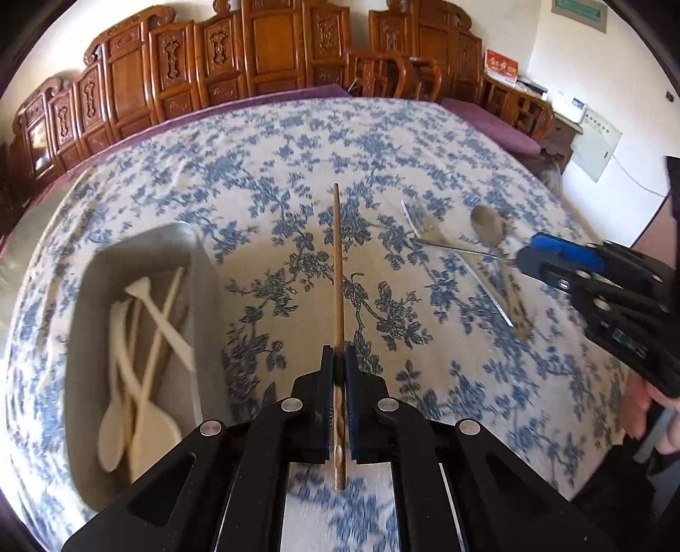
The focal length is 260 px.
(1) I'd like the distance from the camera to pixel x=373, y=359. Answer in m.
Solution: About 0.178 m.
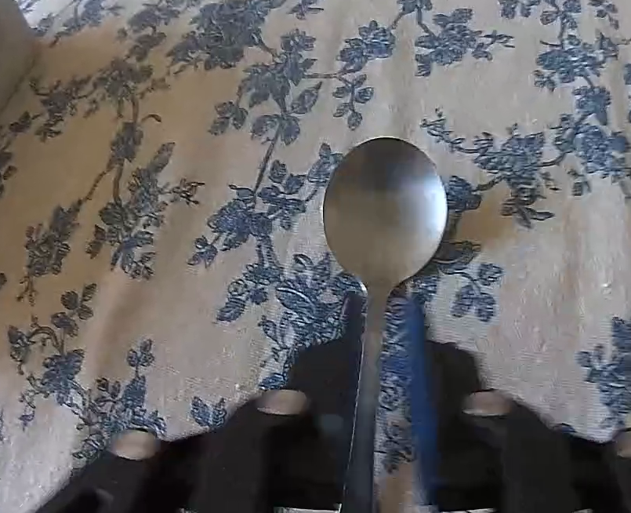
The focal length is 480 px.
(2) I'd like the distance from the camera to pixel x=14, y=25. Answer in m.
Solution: About 0.221 m.
